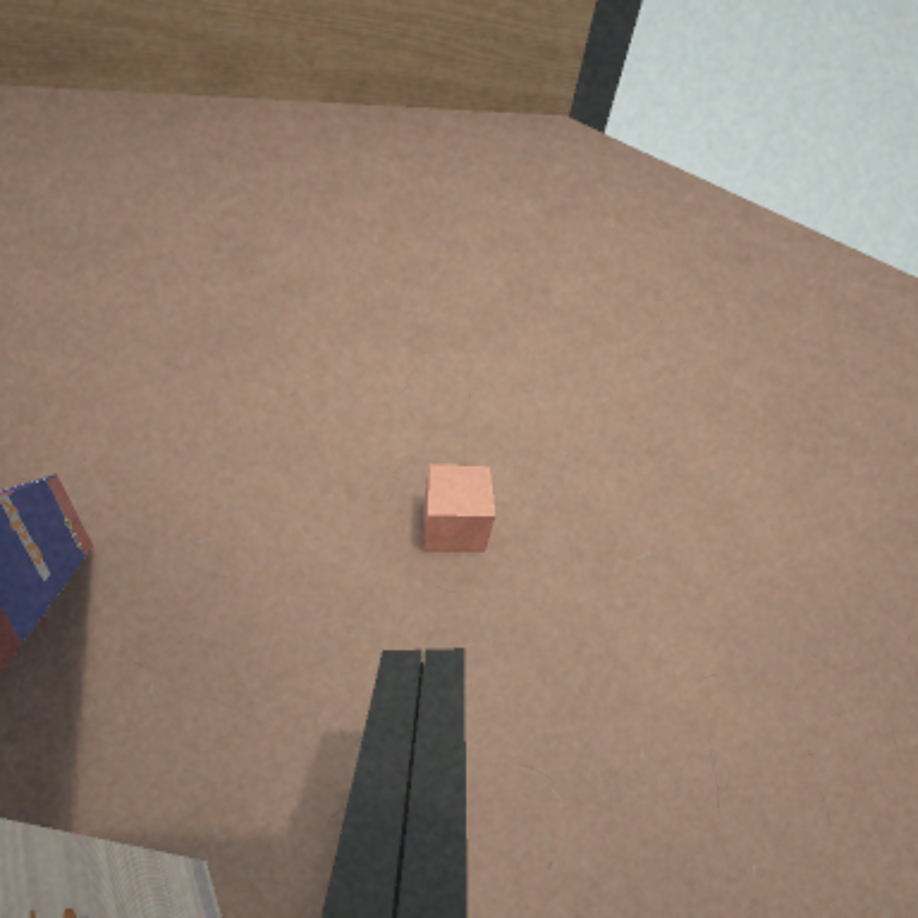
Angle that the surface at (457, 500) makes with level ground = 0 deg
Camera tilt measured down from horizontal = 47 deg
